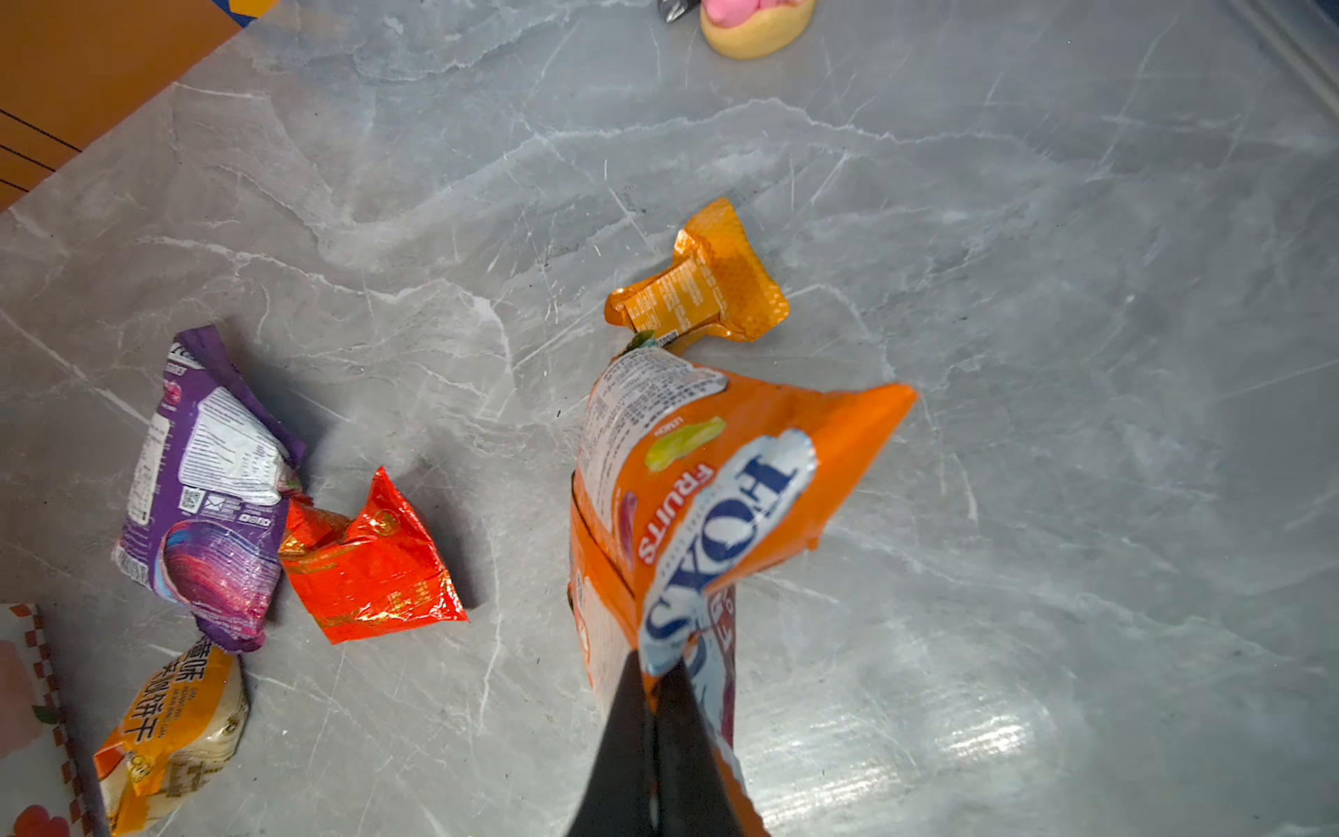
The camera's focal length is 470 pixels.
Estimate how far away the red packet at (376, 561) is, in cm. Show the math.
Actual span ≈ 7.0 cm
Endpoints: (297, 593), (432, 539)
Apparent span = √((432 − 297)² + (593 − 539)²) = 145 px
Depth = focal length × actual span / apparent span = 470 × 7.0 / 145 = 22.7 cm
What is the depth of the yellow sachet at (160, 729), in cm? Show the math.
Actual span ≈ 6.0 cm
Endpoints: (135, 698), (205, 784)
Apparent span = √((205 − 135)² + (784 − 698)²) = 111 px
Depth = focal length × actual span / apparent span = 470 × 6.0 / 111 = 25.4 cm
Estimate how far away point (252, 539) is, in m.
0.263
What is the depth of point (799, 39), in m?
0.258
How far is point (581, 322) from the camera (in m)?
0.264
